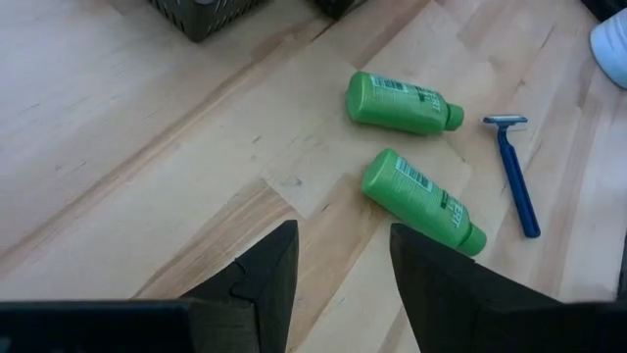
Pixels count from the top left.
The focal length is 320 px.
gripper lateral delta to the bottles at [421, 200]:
0.06 m to the right
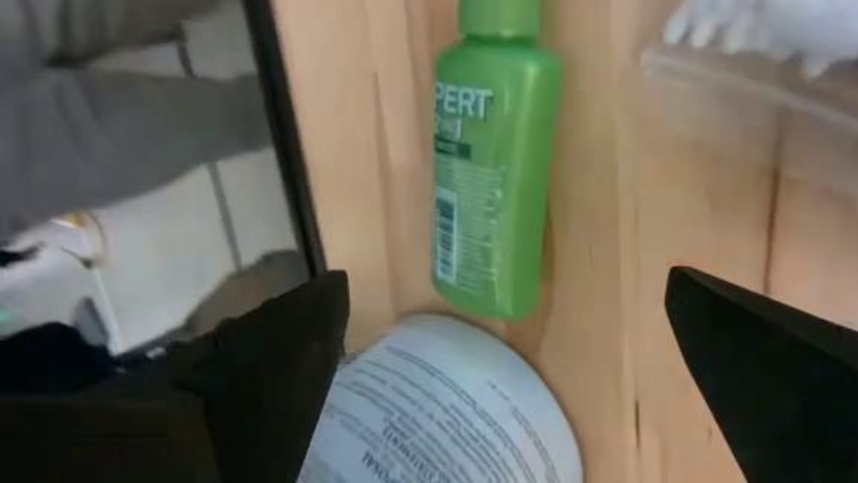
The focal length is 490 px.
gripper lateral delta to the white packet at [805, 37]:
0.06 m to the right
